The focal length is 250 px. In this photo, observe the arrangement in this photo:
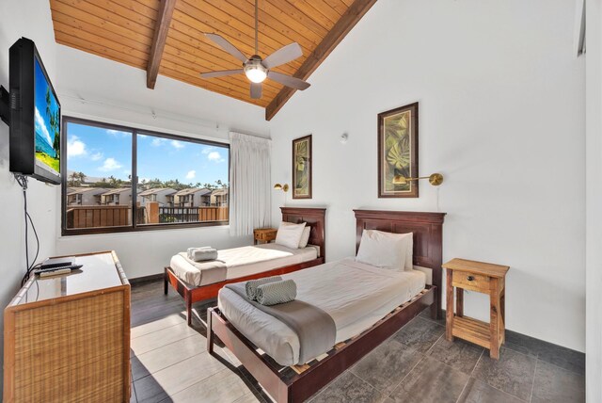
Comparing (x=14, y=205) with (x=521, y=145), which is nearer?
(x=14, y=205)

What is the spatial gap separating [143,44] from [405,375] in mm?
4938

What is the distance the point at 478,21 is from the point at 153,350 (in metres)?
4.48

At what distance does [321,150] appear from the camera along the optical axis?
430 cm

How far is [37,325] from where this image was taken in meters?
1.24

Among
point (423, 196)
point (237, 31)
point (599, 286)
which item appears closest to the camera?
point (599, 286)

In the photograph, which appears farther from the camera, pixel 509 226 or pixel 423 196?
pixel 423 196

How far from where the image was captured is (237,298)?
2059 mm

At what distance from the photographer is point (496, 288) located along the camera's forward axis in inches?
82.7

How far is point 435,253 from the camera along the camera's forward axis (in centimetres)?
283

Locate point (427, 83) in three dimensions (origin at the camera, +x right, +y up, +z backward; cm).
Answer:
(149, 139, -294)

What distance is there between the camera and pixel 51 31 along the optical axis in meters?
2.87

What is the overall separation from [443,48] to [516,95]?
3.20 feet

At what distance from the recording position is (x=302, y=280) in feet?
8.29

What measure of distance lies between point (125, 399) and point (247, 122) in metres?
4.57

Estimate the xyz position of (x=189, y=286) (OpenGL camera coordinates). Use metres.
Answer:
(-1.26, -0.96, -2.83)

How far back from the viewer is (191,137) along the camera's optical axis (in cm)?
447

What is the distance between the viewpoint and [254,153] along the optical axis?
5.12 metres

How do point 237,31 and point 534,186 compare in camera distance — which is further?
point 237,31

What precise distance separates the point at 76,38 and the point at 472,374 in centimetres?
563

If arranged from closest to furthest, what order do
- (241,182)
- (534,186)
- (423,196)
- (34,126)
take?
(34,126) → (534,186) → (423,196) → (241,182)

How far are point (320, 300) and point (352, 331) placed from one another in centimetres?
32

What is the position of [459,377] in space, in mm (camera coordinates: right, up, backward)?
(1197, -1325, -1884)
